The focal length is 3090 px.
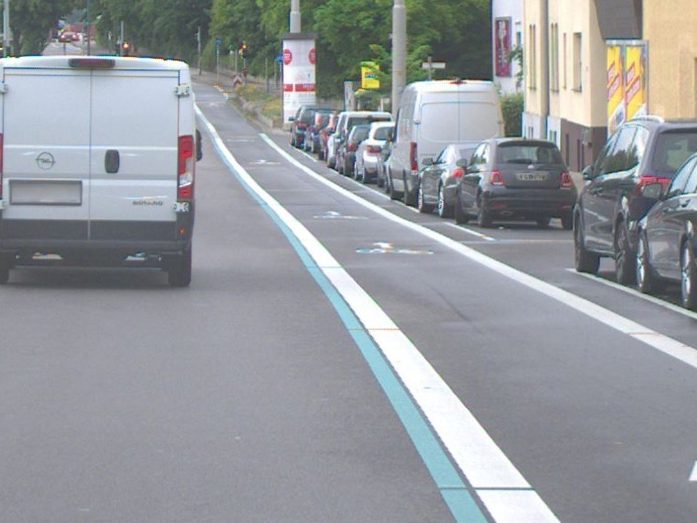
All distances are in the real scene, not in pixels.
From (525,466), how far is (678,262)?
1574 cm

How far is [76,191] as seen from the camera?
2878cm

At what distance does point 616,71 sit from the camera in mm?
77165

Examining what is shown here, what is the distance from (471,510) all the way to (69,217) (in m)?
16.5

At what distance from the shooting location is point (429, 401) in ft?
57.8

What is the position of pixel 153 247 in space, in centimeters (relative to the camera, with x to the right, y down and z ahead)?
(-181, -12, 2866)

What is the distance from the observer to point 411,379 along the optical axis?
1899 cm

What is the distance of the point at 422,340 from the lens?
2261 cm

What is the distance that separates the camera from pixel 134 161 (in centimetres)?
2883

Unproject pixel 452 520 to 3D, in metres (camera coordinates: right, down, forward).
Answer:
(0.41, 1.02, 12.32)

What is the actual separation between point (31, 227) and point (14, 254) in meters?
0.62

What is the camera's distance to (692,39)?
64.0m

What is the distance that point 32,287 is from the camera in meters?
28.8

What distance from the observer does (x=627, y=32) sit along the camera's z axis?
7699cm

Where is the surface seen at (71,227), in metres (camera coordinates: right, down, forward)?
(-2.58, -0.32, 28.84)
